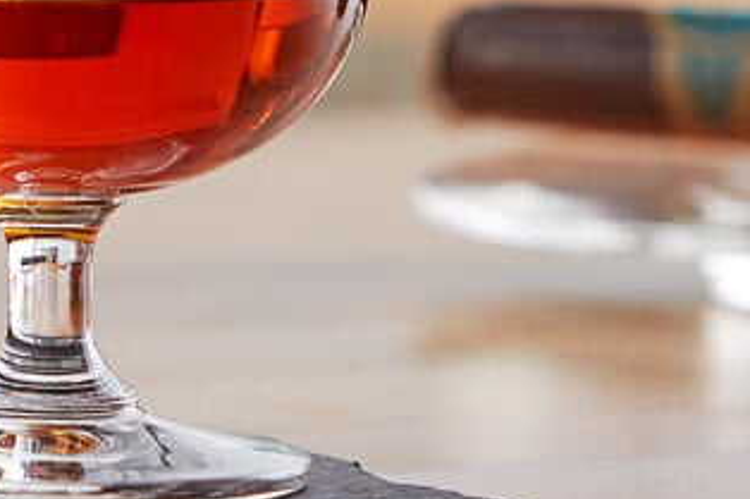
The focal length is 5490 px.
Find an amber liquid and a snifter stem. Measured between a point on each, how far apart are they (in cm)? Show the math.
Amber liquid: pixel (46, 51), depth ≈ 69.2 cm
Snifter stem: pixel (48, 318), depth ≈ 71.7 cm
Gap across the image ≈ 3.5 cm
Depth gap = 71.7 − 69.2 = 2.5 cm
Total distance = √(gap across the image² + depth gap²) = √(3.5² + 2.5²) = 4.3 cm
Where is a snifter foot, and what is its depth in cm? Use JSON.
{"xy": [44, 461], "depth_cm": 70.2}
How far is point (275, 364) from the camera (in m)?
0.832
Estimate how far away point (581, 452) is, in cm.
76.7
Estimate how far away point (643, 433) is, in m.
0.782
